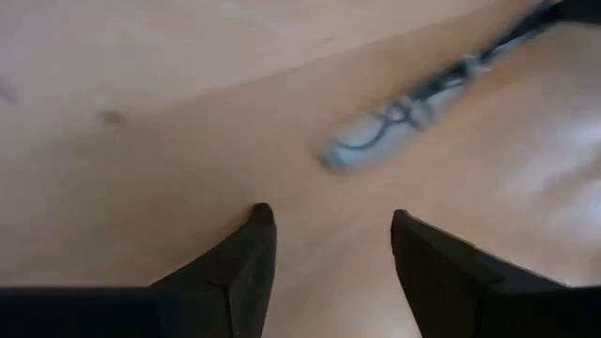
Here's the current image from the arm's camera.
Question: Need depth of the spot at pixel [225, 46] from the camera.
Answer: 0.100 m or so.

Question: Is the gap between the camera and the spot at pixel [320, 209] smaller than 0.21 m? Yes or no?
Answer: Yes

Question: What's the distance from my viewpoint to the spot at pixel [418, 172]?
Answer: Roughly 0.149 m from the viewpoint.

